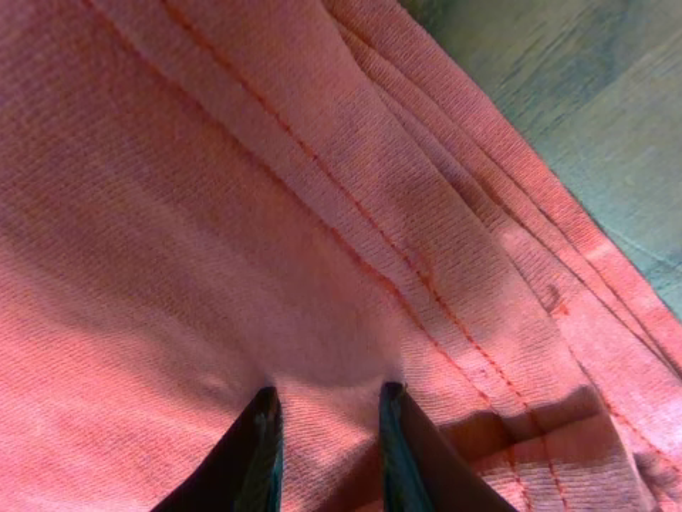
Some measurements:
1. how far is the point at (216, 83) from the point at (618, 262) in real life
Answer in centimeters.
7.1 cm.
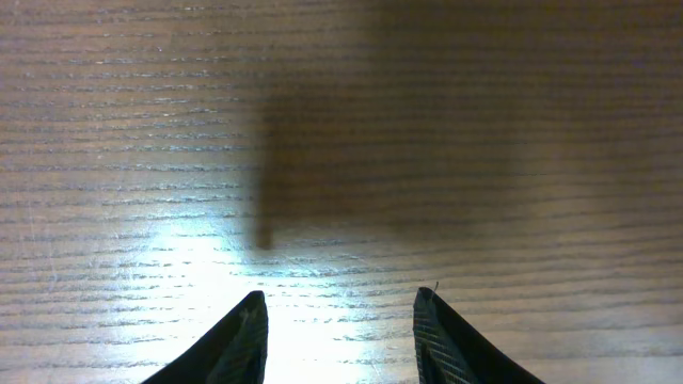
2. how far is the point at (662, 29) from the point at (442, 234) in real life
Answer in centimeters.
10.2 cm.
